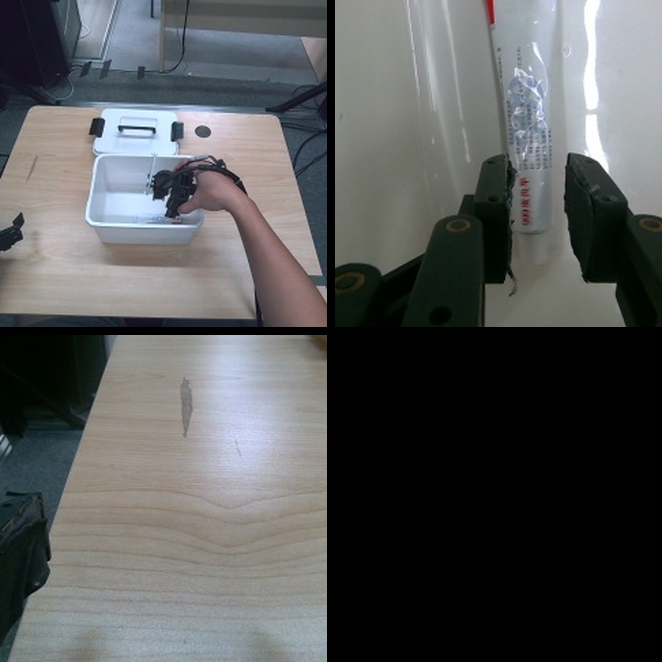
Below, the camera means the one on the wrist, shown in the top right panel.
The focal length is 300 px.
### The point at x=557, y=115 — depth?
Depth: 15.2 centimeters.

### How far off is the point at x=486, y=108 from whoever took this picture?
Maybe 15.4 centimeters.

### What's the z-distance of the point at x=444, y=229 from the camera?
About 7.3 centimeters from the camera.

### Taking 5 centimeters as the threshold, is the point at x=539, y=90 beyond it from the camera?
yep

